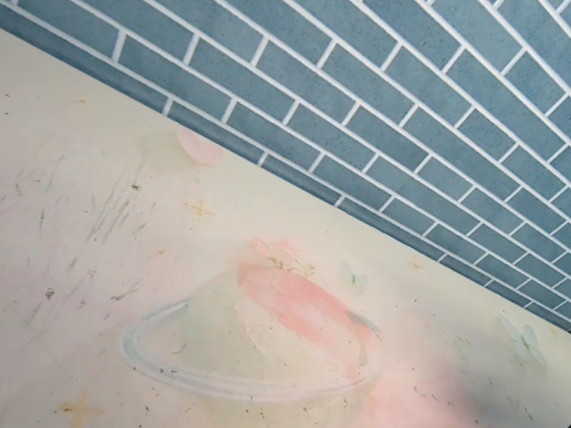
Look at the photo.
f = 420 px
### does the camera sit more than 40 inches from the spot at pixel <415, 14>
nope

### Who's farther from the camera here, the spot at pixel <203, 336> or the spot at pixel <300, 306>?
the spot at pixel <300, 306>

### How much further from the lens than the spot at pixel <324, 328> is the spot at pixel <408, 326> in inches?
approx. 2.8 inches

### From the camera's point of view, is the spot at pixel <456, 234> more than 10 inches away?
yep

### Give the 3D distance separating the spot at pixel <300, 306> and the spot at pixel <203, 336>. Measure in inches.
approx. 4.4 inches

